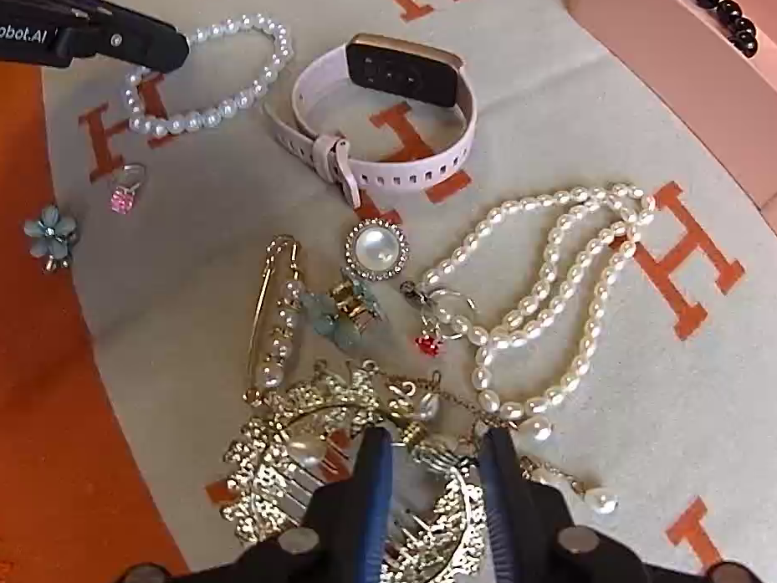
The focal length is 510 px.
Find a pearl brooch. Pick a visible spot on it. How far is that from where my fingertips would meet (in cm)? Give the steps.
Where the fingertips would meet: pixel (439, 450), depth ≈ 12.9 cm
Pearl brooch: pixel (379, 248), depth ≈ 15.9 cm
Forward = object depth - fingertip depth = 15.9 - 12.9 = 3.0 cm
Right of the fingertips ≈ -1.9 cm
Down from the fingertips ≈ -5.6 cm
Total distance = √(forward² + right² + down²) = √(3.0² + (-1.9)² + (-5.6)²) = 6.6 cm
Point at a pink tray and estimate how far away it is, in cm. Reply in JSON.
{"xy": [725, 84], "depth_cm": 16.1}
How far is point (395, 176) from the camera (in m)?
0.157
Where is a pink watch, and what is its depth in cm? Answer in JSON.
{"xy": [399, 66], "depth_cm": 16.9}
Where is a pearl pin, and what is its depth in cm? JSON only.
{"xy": [283, 309], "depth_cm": 15.1}
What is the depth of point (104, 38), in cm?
12.7
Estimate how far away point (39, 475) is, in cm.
12.7
